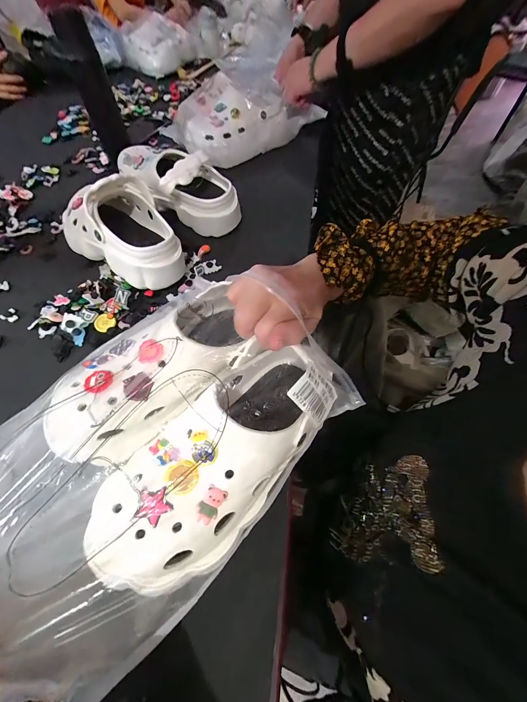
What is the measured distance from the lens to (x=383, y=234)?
316 mm

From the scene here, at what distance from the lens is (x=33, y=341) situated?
40.5 centimetres

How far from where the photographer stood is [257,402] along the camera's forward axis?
22.5cm

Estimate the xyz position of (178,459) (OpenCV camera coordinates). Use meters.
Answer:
(-0.068, 0.087, 0.221)

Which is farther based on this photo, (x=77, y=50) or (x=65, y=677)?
(x=77, y=50)

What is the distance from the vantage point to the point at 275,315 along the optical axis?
24.2cm

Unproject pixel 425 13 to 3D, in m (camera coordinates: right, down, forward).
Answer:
(0.257, -0.536, 0.438)

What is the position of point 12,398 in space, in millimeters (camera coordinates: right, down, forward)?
(-328, 61, 360)

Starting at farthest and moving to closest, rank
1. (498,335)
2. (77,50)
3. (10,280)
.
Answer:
1. (77,50)
2. (10,280)
3. (498,335)

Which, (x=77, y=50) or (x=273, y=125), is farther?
(x=273, y=125)

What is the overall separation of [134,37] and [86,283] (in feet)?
4.026

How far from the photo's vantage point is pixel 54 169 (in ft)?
2.164

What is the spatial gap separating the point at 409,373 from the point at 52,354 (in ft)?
2.398

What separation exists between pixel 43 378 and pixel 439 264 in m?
0.521

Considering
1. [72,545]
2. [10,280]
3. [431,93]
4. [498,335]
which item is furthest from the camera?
[431,93]

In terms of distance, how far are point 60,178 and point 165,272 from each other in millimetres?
502

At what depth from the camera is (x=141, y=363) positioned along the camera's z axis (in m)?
0.261

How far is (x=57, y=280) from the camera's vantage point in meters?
0.483

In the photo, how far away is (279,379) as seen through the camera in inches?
9.00

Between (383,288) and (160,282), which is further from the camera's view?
(160,282)

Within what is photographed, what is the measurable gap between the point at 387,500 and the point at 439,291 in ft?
0.825

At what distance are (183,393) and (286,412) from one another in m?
0.087

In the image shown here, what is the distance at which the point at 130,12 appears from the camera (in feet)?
5.868
